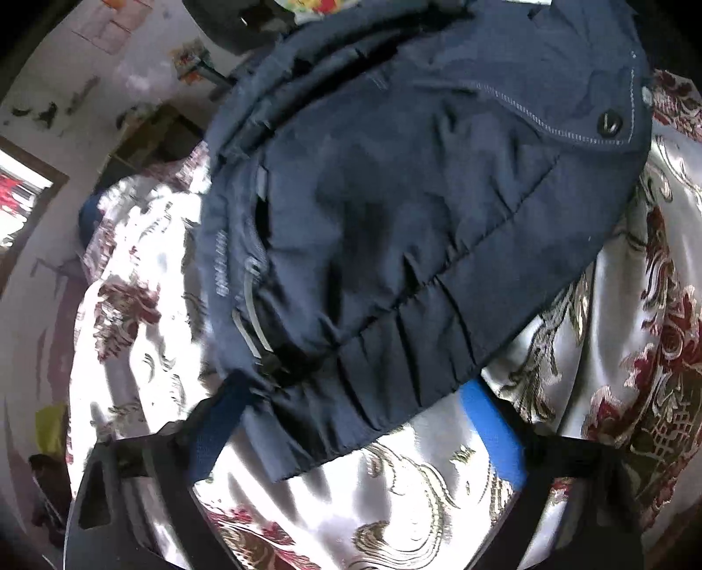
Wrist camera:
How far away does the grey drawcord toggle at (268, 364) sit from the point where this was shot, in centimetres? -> around 11.9 centimetres
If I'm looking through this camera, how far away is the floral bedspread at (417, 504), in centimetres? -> around 10.1 centimetres
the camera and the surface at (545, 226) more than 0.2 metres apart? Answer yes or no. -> no
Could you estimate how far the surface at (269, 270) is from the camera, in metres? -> around 0.128 metres
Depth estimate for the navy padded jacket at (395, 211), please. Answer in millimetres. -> around 113 millimetres
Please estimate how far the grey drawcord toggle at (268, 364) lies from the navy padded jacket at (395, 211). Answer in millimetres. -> around 91 millimetres
